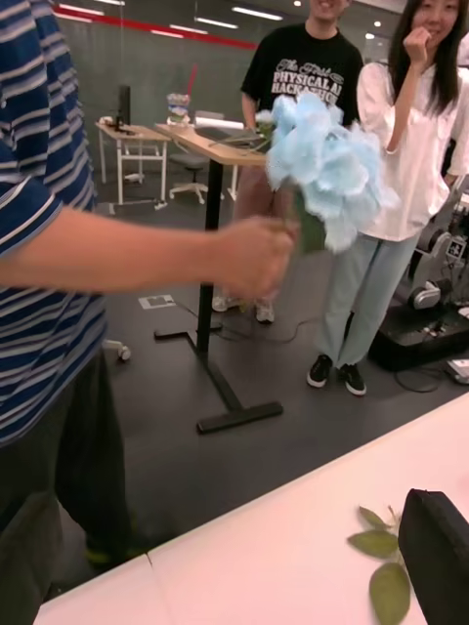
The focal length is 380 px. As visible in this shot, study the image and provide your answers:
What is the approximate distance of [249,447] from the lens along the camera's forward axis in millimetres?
1492

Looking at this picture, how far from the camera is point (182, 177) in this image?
436.7 cm

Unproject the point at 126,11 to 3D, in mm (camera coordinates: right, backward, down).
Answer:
(-960, -3433, -2739)

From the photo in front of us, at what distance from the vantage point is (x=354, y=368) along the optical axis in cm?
187.2

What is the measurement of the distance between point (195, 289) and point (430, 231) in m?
1.45

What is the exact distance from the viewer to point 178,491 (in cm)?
129.7

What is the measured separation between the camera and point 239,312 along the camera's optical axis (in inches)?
94.40

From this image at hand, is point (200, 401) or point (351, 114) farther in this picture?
point (200, 401)

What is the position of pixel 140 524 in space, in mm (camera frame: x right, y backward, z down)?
(-288, -1186, 663)

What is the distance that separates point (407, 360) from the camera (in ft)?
6.52

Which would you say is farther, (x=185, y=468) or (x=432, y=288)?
(x=432, y=288)

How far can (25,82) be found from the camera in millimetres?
329

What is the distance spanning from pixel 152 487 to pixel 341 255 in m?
1.17

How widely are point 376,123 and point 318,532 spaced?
126.9cm

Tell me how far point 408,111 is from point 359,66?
250mm

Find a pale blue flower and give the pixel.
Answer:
(327, 172)

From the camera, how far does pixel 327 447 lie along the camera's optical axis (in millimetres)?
1523

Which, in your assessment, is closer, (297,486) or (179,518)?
(297,486)
